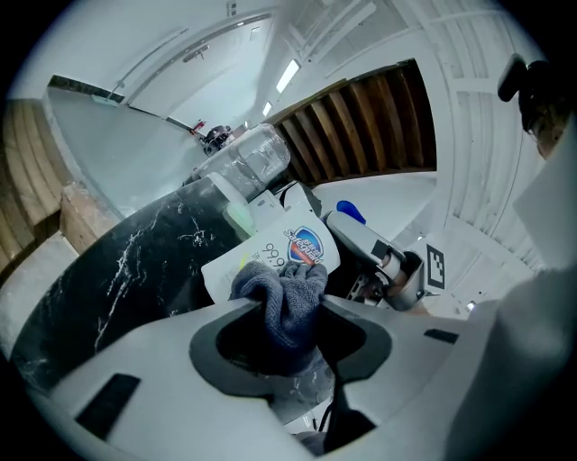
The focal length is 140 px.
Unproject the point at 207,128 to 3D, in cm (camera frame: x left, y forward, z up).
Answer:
(222.0, 293.2, 281.5)

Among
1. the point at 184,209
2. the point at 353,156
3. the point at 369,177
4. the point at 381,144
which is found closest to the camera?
the point at 184,209

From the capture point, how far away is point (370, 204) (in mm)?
1538

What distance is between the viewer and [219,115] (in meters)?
2.763

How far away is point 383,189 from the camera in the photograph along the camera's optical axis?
1567 mm

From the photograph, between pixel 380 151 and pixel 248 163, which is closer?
pixel 248 163

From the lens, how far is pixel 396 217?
47.73 inches

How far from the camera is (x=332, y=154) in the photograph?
184.8 cm

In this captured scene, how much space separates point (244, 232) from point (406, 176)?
222.0 cm

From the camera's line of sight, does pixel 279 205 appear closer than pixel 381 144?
Yes

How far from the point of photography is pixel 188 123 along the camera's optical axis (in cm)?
209.1

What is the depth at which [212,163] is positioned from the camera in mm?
1101

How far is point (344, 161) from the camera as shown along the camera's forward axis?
5.996 feet

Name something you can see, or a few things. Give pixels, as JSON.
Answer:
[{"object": "bunched dark grey cloth", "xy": [281, 298]}]

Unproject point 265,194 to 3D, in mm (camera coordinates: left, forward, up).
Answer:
(210, 1250, 333)

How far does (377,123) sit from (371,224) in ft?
4.060

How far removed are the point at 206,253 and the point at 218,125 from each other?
194.42 inches

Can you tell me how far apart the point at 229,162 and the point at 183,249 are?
1267 millimetres
